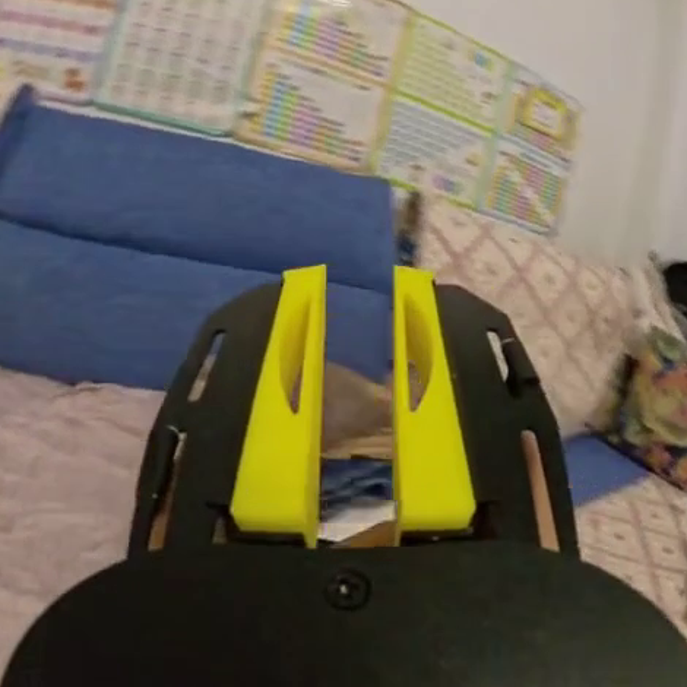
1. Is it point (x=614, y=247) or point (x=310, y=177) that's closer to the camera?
point (x=310, y=177)
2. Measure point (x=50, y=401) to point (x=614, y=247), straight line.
2.42 m
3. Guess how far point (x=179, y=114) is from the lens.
1.24 m
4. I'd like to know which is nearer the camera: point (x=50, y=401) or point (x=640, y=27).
point (x=50, y=401)
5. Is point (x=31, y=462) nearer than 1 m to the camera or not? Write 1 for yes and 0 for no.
1
